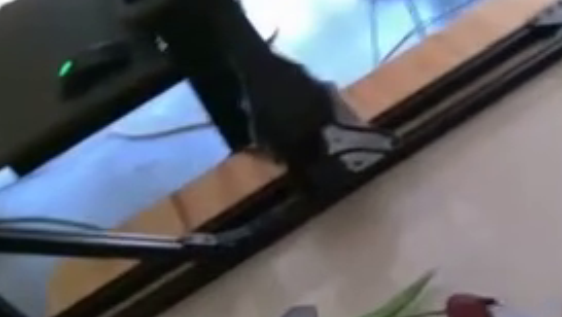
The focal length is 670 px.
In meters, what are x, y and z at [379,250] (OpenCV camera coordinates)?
(0.103, 0.095, 0.678)

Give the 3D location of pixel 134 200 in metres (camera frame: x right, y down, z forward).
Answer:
(-0.502, 0.152, 2.389)

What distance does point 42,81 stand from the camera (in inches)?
45.44

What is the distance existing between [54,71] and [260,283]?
630 mm

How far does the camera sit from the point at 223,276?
0.747m

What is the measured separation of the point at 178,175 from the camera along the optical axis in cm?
237.4

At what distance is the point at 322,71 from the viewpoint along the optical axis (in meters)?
2.603

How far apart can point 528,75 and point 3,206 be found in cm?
242.2

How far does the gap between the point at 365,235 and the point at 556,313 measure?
22.1 cm

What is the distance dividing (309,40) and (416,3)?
1.502 feet

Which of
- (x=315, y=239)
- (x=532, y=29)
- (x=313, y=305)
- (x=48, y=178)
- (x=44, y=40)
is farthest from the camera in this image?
(x=48, y=178)

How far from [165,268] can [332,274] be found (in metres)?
0.208

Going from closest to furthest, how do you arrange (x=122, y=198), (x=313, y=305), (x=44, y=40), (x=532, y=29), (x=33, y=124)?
(x=313, y=305) → (x=532, y=29) → (x=33, y=124) → (x=44, y=40) → (x=122, y=198)

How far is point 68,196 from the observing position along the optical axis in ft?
8.539

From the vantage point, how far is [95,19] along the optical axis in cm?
123.5

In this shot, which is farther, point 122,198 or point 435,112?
point 122,198

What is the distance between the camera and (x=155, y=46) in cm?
108.3

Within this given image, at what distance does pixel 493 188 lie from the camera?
2.217 feet

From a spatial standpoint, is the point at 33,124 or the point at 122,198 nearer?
the point at 33,124

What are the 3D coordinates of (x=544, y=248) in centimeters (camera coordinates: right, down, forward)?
(24.7, 8.3, 59.7)

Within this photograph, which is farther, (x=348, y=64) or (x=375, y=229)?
(x=348, y=64)

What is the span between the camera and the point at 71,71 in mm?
1089

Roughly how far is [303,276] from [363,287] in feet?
0.236
